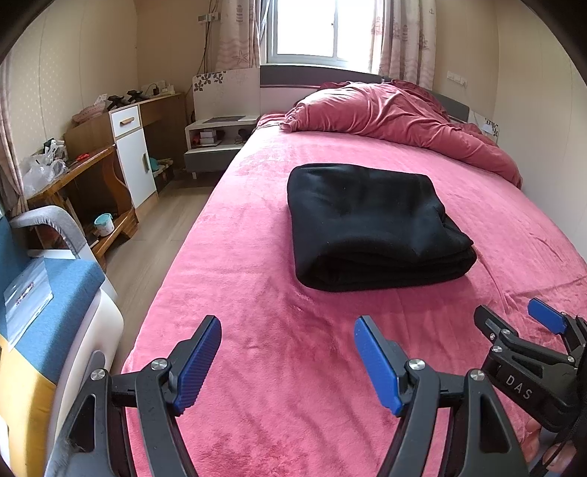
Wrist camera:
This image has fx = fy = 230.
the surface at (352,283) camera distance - 271 mm
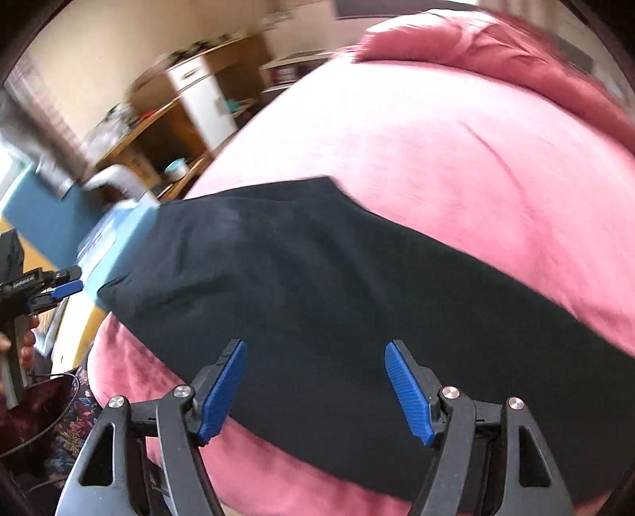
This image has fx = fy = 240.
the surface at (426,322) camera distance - 201 mm
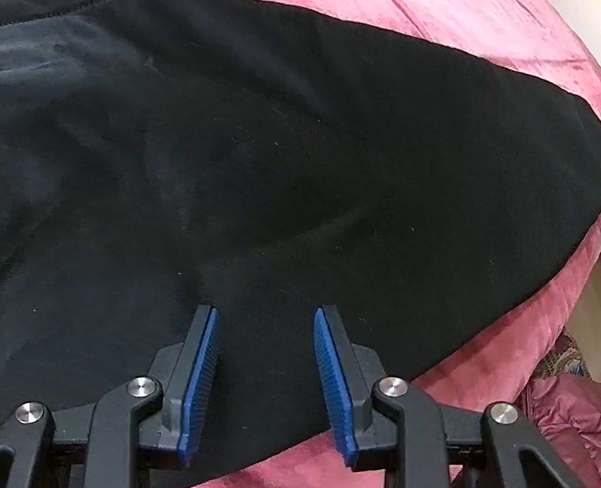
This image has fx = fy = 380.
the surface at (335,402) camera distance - 85 mm
